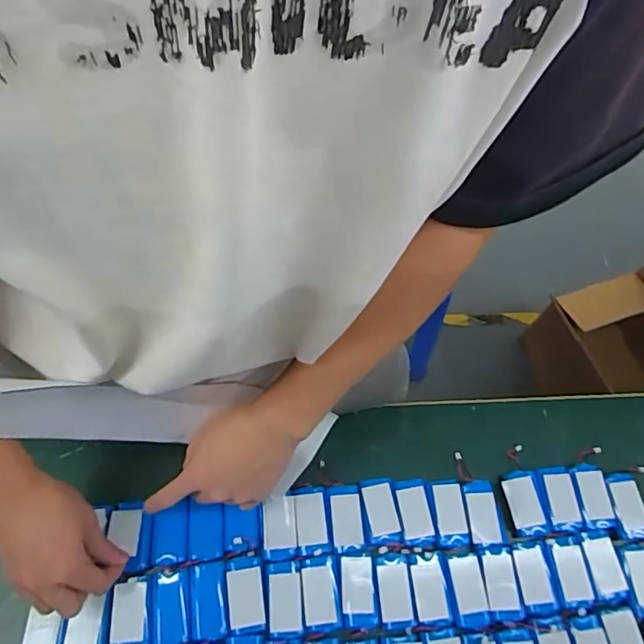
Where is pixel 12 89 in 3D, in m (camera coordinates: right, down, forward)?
(-0.106, -0.080, 0.180)

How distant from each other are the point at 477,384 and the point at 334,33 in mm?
1265

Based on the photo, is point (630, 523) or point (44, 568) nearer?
point (44, 568)

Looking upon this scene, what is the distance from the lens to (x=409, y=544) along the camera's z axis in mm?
542

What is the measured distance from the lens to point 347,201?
26.4 centimetres

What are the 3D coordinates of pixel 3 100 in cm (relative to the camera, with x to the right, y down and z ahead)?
(-11.1, -7.7, 18.2)

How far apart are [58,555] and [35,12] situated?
42.0 cm

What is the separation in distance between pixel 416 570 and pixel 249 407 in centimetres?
25.2

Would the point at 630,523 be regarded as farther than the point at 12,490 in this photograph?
Yes

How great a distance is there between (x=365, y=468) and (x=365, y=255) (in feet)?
1.111

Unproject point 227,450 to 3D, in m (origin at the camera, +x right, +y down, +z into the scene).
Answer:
(-0.082, 0.111, 0.454)

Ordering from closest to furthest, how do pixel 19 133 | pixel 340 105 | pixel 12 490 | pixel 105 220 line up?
pixel 19 133
pixel 340 105
pixel 105 220
pixel 12 490

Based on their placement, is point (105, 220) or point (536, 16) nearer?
point (536, 16)

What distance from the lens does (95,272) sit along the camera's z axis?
0.926ft

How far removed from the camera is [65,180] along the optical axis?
0.719ft

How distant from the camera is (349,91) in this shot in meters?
0.212

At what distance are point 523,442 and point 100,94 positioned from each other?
0.569 meters

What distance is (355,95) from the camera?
0.214 meters

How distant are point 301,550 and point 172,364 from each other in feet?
0.976

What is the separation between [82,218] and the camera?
242 mm

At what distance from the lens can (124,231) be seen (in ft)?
0.837

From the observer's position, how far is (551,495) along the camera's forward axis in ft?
1.853

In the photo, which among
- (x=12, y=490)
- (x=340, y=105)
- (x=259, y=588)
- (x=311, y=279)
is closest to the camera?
(x=340, y=105)
